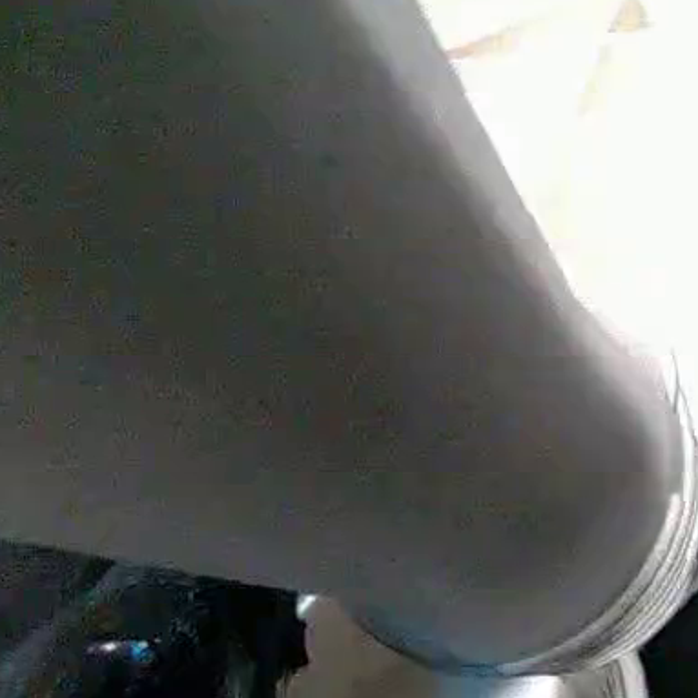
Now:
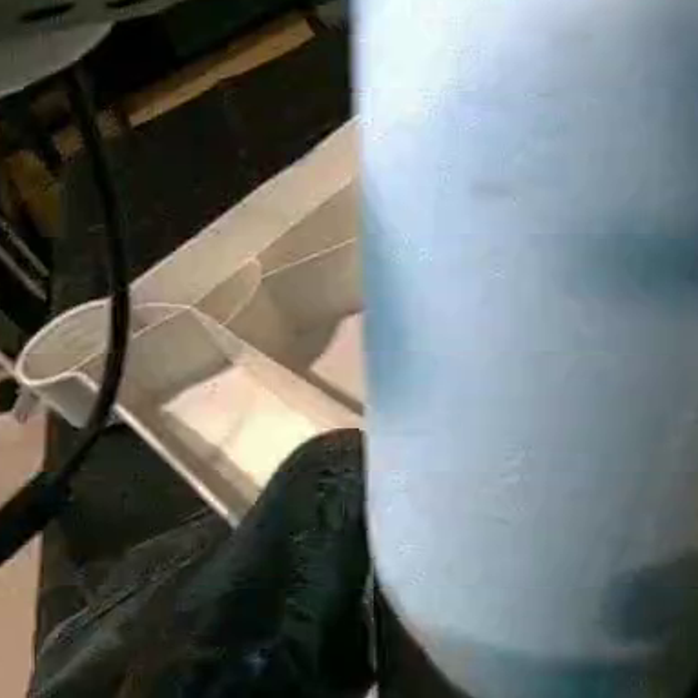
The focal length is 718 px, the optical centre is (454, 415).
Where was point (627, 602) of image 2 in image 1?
moved
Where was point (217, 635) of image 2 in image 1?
on the gripper
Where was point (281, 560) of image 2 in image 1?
on the gripper
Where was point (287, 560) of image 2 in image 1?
on the gripper
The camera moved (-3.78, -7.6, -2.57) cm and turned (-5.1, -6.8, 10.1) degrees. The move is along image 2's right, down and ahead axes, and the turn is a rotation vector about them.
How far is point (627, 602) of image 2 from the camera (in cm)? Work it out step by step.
In image 1: it moved, so can't triangulate
Depth by eye ≈ 6.1 cm
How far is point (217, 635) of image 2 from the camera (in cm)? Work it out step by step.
In image 1: it moves with the camera, so can't triangulate
Depth by eye ≈ 6.1 cm
